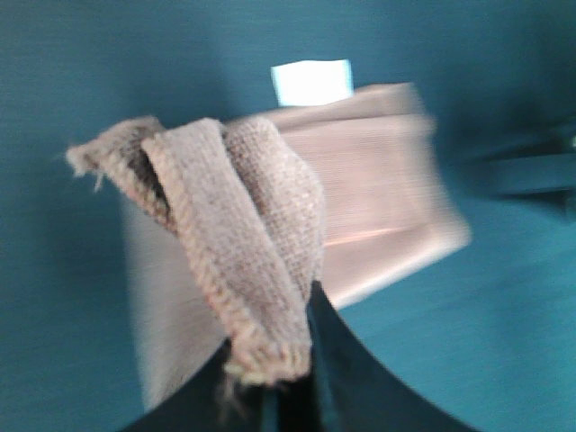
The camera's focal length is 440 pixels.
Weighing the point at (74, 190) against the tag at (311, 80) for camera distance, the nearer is the point at (74, 190).
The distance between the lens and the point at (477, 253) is 13.2 in.
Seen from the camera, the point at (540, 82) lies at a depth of 14.4 in.
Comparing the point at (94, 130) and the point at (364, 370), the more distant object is the point at (94, 130).
